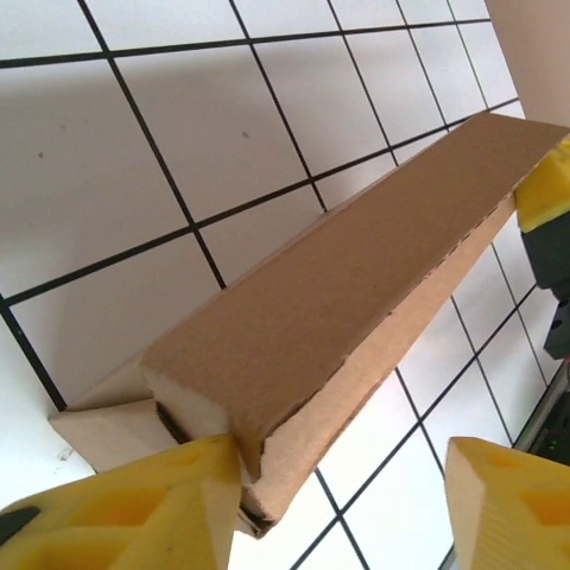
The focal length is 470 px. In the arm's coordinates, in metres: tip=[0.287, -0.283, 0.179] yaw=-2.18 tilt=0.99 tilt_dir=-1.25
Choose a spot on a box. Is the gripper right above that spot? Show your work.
Box: at (276, 362)
Going straight down, the gripper lands at: (94, 435)
Offset right in the picture ≈ -0.014 m (measured in the arm's xy plane; from this camera angle, the point appears right of the landing spot)
Offset up in the picture ≈ 0.018 m
Picture right, in the arm's axes = (cos(yaw), sin(yaw)) = (cos(-2.18), sin(-2.18)) = (-0.572, -0.820)
Picture up, in the arm's axes = (-sin(yaw), cos(yaw)) = (0.820, -0.572)
Move = offset right × picture right + offset up × picture up = -0.014 × (-0.572, -0.820) + 0.018 × (0.820, -0.572) = (0.023, 0.001) m
Target = tip + move = (0.287, -0.283) + (0.023, 0.001) = (0.310, -0.282) m
Distance to move = √(0.023² + 0.001²) = 0.023 m
Lined up (within 0.02 m)? 0.023 ≥ 0.02, so no
